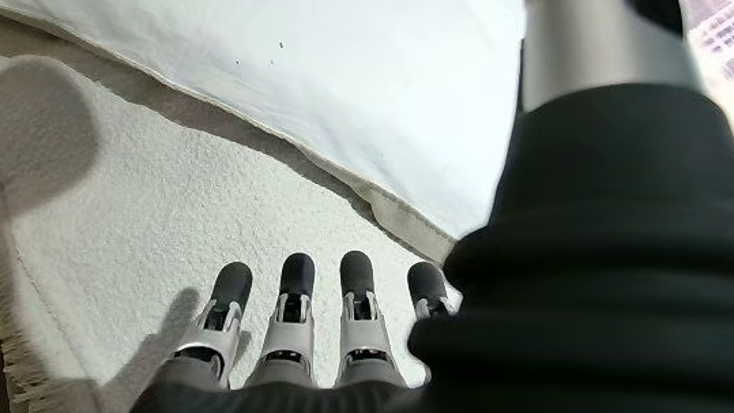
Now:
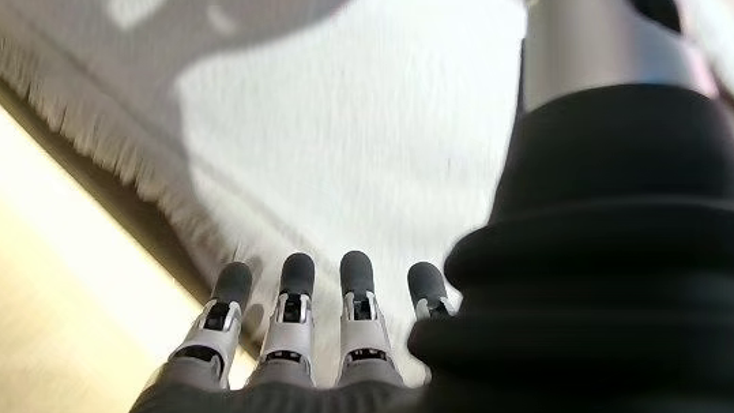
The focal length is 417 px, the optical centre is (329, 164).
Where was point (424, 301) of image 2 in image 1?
on the gripper
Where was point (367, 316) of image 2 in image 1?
on the gripper
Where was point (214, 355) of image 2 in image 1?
on the gripper
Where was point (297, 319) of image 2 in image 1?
on the gripper
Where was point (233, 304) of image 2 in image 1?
on the gripper
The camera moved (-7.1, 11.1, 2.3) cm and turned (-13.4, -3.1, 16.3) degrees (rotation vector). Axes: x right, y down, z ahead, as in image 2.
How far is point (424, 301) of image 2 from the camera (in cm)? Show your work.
Same point in image 1: it moves with the camera, so can't triangulate
Depth by eye: about 12.2 cm
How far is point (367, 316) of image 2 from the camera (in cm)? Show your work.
Same point in image 1: it moves with the camera, so can't triangulate
Depth by eye: about 12.3 cm
